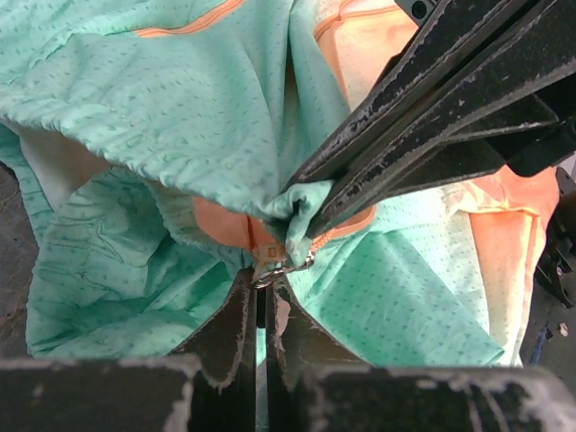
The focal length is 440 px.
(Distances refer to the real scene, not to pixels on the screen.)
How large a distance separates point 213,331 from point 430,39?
0.079 metres

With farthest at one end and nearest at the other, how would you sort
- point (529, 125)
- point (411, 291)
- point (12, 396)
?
1. point (411, 291)
2. point (529, 125)
3. point (12, 396)

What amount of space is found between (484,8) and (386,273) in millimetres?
171

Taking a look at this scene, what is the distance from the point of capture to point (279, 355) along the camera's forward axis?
78 millimetres

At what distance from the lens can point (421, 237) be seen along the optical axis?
1.078 ft

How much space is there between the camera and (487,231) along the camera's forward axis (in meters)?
0.354

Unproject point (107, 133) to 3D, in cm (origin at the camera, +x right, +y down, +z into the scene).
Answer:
(-5.2, -2.3, 12.2)

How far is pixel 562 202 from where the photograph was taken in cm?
45.4

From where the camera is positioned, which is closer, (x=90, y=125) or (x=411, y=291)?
(x=90, y=125)

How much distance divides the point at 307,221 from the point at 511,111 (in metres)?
0.065

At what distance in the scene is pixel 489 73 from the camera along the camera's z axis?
9.5 centimetres

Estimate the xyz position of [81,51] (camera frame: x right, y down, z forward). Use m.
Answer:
(-0.091, -0.072, 0.187)

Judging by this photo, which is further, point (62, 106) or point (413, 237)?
point (413, 237)

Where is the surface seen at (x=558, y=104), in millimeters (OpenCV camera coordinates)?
(76, -31, 125)

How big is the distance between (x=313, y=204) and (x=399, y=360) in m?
0.159

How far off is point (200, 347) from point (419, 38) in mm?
82

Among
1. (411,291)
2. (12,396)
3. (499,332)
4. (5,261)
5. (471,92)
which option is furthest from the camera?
(499,332)

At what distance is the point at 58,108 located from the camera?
5.06 inches

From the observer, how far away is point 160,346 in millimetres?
171

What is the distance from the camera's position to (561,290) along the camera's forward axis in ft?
1.326

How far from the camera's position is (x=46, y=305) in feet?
0.545

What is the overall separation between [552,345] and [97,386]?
1.400ft

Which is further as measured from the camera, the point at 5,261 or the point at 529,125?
the point at 5,261
